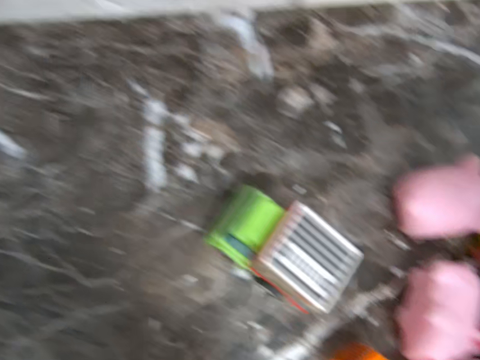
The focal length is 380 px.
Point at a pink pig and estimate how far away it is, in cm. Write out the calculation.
Location: (442, 196)
Edge pixels: (435, 167), (452, 236)
Size in pixels = sqrt((452 - 435)**2 + (236 - 167)**2) = 71 px
True size ~ 3.1 cm
Distance = focal length * true size / size in pixels = 380 * 3.1 / 71 = 16.6 cm
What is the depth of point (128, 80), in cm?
16.7
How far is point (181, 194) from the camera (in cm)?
16.7
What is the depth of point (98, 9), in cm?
11.3
